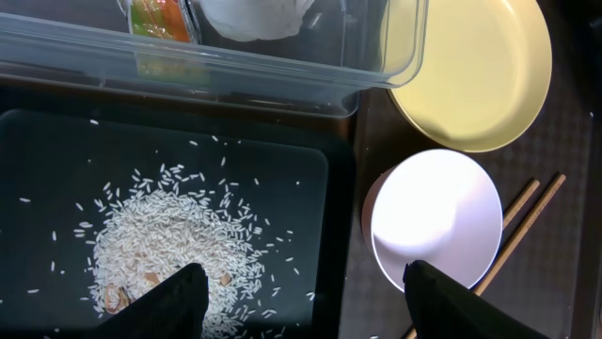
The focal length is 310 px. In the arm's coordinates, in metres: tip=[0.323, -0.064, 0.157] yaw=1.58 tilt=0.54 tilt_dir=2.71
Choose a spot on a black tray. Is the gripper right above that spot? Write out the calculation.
Black tray: at (51, 140)
Spot straight below the gripper: (252, 215)
Gap right in the picture ≈ -0.145 m
Gap up in the picture ≈ 0.057 m
Picture right, in the arm's axes = (cos(yaw), sin(yaw)) = (cos(1.58), sin(1.58)) = (-0.009, 1.000)
Picture up, in the arm's axes = (-sin(yaw), cos(yaw)) = (-1.000, -0.009)
Move = gap right × picture right + gap up × picture up = -0.145 × (-0.009, 1.000) + 0.057 × (-1.000, -0.009) = (-0.056, -0.146) m
Target = tip + move = (0.323, -0.064) + (-0.056, -0.146) = (0.267, -0.210) m
Distance to move = √((-0.056)² + (-0.146)²) = 0.156 m
Lined up (within 0.02 m)? 0.156 ≥ 0.02, so no
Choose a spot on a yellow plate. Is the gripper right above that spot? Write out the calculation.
Yellow plate: at (471, 99)
Spot straight below the gripper: (252, 215)
Gap right in the picture ≈ 0.212 m
Gap up in the picture ≈ 0.111 m
Picture right, in the arm's axes = (cos(yaw), sin(yaw)) = (cos(1.58), sin(1.58)) = (-0.009, 1.000)
Picture up, in the arm's axes = (-sin(yaw), cos(yaw)) = (-1.000, -0.009)
Move = gap right × picture right + gap up × picture up = 0.212 × (-0.009, 1.000) + 0.111 × (-1.000, -0.009) = (-0.113, 0.211) m
Target = tip + move = (0.323, -0.064) + (-0.113, 0.211) = (0.210, 0.147) m
Distance to move = √((-0.113)² + 0.211²) = 0.239 m
Lined up (within 0.02 m)? 0.239 ≥ 0.02, so no
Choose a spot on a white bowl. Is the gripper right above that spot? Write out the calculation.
White bowl: at (431, 212)
Spot straight below the gripper: (252, 215)
Gap right in the picture ≈ 0.165 m
Gap up in the picture ≈ 0.000 m
Picture right, in the arm's axes = (cos(yaw), sin(yaw)) = (cos(1.58), sin(1.58)) = (-0.009, 1.000)
Picture up, in the arm's axes = (-sin(yaw), cos(yaw)) = (-1.000, -0.009)
Move = gap right × picture right + gap up × picture up = 0.165 × (-0.009, 1.000) + 0.000 × (-1.000, -0.009) = (-0.001, 0.165) m
Target = tip + move = (0.323, -0.064) + (-0.001, 0.165) = (0.322, 0.101) m
Distance to move = √((-0.001)² + 0.165²) = 0.165 m
Lined up (within 0.02 m)? 0.165 ≥ 0.02, so no
